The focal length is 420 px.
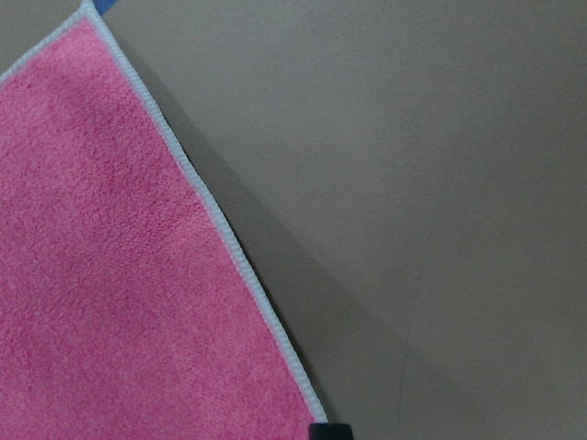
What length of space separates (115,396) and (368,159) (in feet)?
0.561

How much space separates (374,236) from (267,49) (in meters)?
0.102

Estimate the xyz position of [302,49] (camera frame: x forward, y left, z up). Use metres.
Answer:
(0.197, -0.004, 0.079)

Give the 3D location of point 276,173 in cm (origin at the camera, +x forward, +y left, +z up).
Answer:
(19.9, 0.8, 2.1)

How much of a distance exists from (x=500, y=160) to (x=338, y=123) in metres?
0.071

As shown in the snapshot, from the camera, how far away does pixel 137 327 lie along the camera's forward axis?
21.2 cm

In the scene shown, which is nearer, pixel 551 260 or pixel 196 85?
pixel 551 260

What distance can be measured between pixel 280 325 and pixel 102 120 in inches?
5.43

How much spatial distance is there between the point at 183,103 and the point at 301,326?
4.82 inches

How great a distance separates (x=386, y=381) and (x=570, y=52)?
160 mm

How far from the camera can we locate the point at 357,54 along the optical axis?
0.192 metres

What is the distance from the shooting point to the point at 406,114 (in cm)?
18.7

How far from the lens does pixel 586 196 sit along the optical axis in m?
0.173

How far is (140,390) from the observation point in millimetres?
210

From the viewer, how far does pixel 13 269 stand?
228 mm

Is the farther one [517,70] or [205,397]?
[205,397]

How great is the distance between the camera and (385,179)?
0.189m

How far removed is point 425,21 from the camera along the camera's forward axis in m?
0.186

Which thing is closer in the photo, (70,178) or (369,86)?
(369,86)

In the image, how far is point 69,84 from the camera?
22.2 cm

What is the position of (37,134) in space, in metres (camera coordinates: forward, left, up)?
(0.225, 0.137, 0.045)
